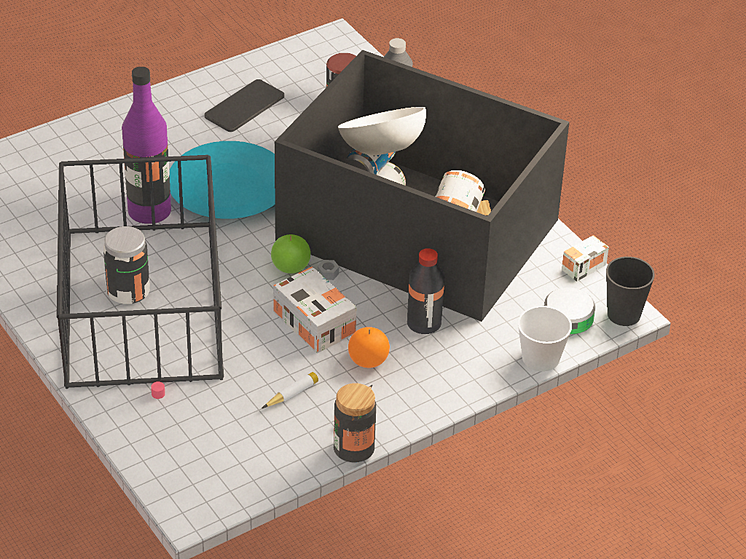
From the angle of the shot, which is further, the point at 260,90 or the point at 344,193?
the point at 260,90

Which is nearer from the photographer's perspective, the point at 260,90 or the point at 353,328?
the point at 353,328

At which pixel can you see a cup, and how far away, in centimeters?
(543, 336), 330.8 centimeters

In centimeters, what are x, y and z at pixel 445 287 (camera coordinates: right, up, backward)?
(12.0, -1.3, -335.2)

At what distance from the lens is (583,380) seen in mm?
4524

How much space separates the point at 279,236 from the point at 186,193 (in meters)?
0.202

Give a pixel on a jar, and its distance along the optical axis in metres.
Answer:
(355, 423), 3.052 metres

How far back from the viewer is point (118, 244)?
3.298 metres

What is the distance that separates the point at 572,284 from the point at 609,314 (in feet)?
0.332

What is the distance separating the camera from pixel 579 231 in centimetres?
489.9

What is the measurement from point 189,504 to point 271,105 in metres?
0.987

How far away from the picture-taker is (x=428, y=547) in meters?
4.154

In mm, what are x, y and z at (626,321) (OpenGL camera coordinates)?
(420, -70, -3351)

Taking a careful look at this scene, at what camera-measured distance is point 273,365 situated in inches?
128.79

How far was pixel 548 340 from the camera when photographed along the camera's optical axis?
330.8 cm

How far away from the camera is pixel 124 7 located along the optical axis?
18.170 feet

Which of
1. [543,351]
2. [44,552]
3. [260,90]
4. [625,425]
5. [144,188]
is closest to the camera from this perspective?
[543,351]

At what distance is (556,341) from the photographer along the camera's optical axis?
3.219 metres

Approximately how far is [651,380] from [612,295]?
124.6cm
